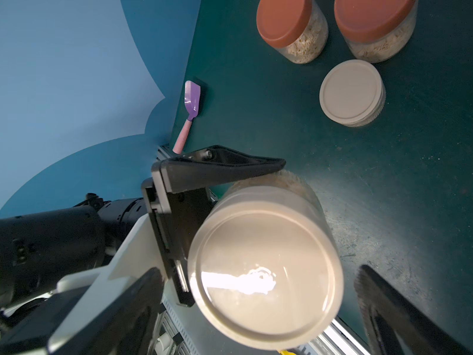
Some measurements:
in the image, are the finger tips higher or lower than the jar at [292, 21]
lower
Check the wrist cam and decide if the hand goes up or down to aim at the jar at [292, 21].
up
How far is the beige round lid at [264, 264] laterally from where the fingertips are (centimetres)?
right 0.4
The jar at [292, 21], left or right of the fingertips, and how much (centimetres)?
right 5.0
